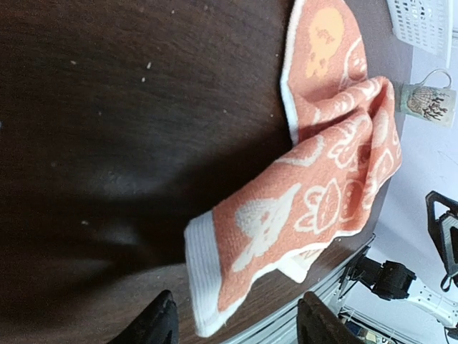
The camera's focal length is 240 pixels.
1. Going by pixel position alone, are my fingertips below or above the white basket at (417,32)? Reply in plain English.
In the picture, the fingertips are below the white basket at (417,32).
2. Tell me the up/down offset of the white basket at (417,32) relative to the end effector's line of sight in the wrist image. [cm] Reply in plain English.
On the wrist cam picture, the white basket at (417,32) is away from where the fingers aim, vertically, by 19.3 cm up.
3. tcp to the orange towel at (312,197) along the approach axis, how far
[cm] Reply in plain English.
Moving straight along its axis, the tool tip reaches the level of the orange towel at (312,197) after 8.4 cm.
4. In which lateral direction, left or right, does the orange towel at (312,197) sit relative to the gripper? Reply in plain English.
To center on the orange towel at (312,197), the arm must translate right.
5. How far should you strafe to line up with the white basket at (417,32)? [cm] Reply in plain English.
The side-to-side move that centers the gripper on the white basket at (417,32) is 29.0 cm to the right.
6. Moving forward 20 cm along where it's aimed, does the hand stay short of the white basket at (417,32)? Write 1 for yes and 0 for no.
1
